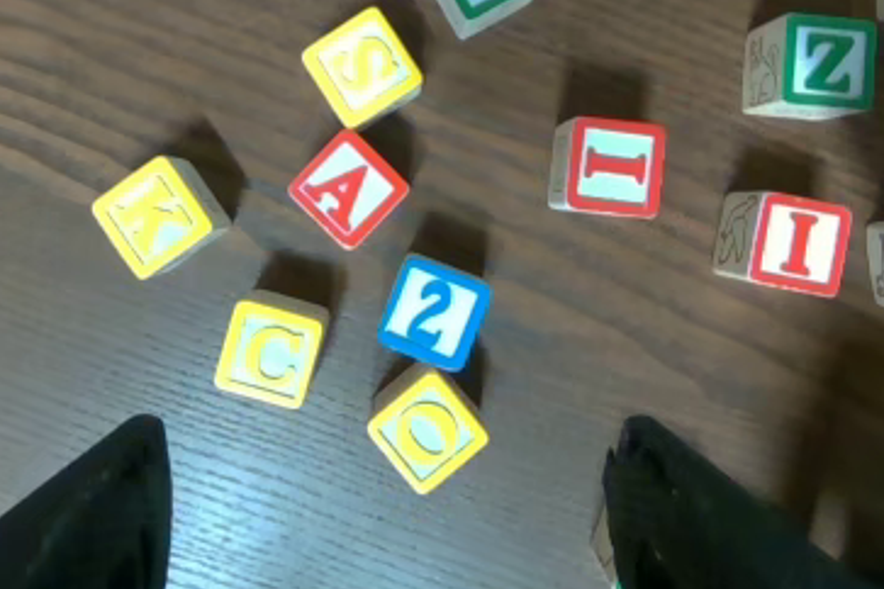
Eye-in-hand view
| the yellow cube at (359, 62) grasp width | 0.031 metres |
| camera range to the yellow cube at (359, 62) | 0.257 metres |
